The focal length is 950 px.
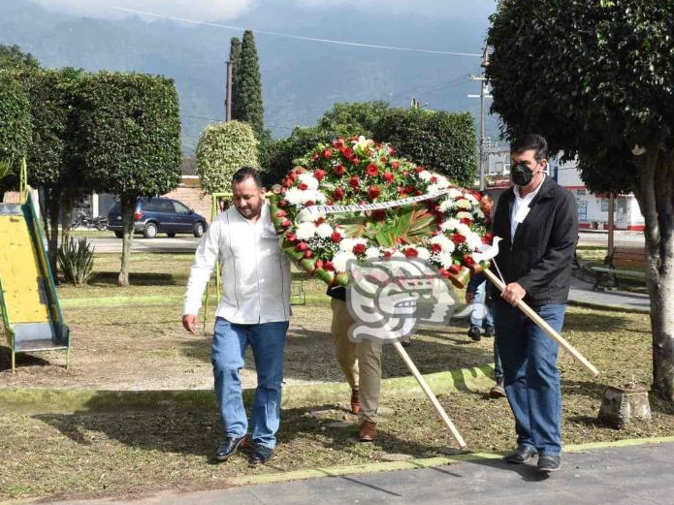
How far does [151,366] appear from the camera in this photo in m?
10.7

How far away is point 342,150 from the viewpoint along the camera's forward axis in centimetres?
707

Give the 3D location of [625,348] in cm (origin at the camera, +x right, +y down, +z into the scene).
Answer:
(372, 124, 1216)

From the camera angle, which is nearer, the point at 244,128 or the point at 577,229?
the point at 577,229

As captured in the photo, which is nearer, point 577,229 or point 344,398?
point 577,229

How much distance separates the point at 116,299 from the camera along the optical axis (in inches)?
676

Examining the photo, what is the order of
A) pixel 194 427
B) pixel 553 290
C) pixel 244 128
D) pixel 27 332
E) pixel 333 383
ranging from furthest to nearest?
pixel 244 128, pixel 27 332, pixel 333 383, pixel 194 427, pixel 553 290

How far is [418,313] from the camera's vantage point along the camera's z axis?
7.35 metres

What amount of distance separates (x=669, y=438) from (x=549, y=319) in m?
1.59

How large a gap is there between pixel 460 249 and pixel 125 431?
291 centimetres

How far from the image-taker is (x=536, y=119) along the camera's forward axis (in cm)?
883

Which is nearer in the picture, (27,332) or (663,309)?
(663,309)

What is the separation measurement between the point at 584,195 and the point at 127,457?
65.5 meters

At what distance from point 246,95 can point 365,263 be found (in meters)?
72.5

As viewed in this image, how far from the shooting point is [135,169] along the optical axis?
1968cm

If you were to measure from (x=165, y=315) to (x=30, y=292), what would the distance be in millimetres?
4737

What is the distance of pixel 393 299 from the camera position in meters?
6.82

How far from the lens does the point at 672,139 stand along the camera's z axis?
8.50 metres

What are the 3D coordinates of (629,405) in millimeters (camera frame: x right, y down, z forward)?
(2311, 1209, 7455)

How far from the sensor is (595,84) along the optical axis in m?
7.92

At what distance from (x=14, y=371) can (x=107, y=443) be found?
11.8 feet

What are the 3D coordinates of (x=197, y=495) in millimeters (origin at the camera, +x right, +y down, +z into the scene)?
(-819, 1428, 5561)

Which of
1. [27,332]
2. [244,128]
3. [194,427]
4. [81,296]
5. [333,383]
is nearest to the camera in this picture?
[194,427]
